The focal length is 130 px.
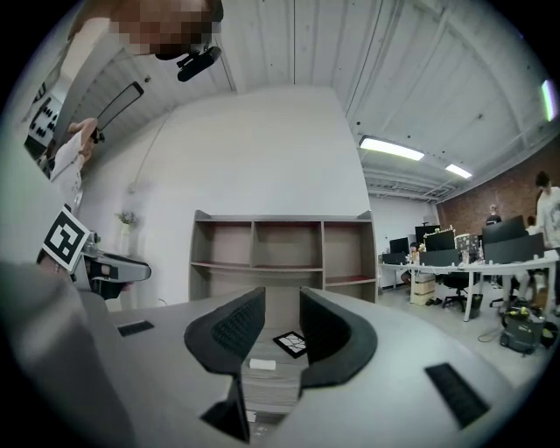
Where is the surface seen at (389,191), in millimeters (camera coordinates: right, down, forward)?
(3129, -934, 3149)

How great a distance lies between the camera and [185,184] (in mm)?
797

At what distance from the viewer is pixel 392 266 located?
2472 mm

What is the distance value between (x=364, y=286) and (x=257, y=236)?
0.61 meters

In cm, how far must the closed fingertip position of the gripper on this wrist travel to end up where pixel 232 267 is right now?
51.0

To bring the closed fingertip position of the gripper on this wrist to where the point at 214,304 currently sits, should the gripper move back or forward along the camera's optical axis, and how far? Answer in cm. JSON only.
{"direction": "back", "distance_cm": 3.5}

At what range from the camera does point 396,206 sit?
3.27 m

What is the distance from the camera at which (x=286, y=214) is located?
2.349ft

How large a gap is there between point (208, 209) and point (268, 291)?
0.59 meters

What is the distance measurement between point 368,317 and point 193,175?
1.08 metres

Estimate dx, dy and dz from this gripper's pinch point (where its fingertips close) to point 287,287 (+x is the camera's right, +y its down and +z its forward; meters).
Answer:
(0.035, 0.276, 0.529)

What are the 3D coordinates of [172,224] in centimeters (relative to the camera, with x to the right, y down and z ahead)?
(-72.9, 0.8, 73.3)

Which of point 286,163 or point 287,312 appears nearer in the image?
point 287,312

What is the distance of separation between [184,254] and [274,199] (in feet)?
2.11

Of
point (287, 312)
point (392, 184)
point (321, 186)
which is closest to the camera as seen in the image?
point (287, 312)

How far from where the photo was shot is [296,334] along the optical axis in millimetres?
517

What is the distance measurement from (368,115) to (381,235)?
2961 millimetres

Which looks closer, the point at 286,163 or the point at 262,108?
the point at 286,163

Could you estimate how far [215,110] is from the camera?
98.9 cm

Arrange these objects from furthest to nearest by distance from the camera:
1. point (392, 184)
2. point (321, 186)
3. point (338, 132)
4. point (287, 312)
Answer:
point (392, 184) → point (338, 132) → point (321, 186) → point (287, 312)

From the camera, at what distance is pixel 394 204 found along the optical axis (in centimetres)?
329.4

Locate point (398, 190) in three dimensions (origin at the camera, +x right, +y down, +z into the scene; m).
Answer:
(3.483, -0.987, 3.124)

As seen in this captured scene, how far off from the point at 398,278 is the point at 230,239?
4201 mm

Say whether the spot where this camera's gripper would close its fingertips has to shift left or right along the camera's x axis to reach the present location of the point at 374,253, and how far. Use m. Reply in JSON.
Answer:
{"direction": "right", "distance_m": 0.441}

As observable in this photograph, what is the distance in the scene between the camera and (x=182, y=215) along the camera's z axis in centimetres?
74.3

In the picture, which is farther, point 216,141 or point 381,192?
point 381,192

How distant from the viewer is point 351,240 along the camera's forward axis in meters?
0.67
